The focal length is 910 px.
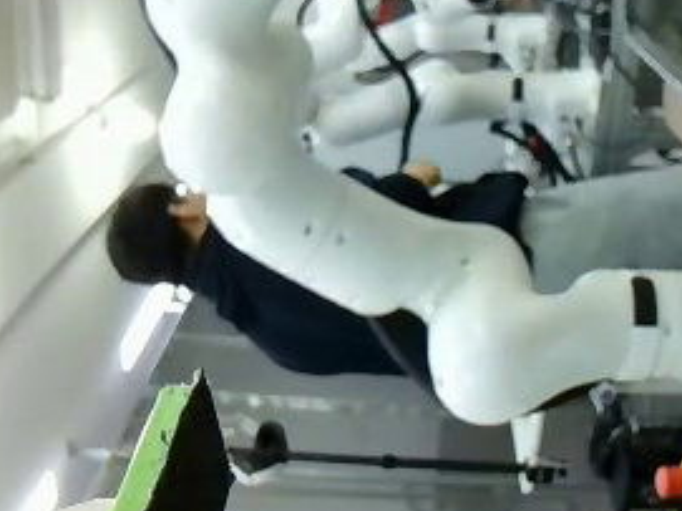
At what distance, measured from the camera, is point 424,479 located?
13.405ft

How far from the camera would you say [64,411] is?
3616 mm

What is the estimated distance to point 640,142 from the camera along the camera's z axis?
1.877m

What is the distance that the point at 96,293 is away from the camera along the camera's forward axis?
394.1 centimetres

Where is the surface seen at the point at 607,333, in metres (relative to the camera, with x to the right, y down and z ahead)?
(0.251, 0.077, 0.849)

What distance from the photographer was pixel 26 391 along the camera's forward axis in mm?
3268

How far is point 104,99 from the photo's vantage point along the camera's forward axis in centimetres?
386.3

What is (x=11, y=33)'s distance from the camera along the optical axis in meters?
2.921

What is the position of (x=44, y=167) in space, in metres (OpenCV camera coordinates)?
(-1.103, -0.306, 3.289)

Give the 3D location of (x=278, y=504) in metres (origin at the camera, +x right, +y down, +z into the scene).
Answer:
(-0.291, 1.119, 4.039)

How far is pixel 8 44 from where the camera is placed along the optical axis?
2.927 m

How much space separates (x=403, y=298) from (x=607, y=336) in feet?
0.661

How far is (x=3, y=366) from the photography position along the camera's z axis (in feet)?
10.079
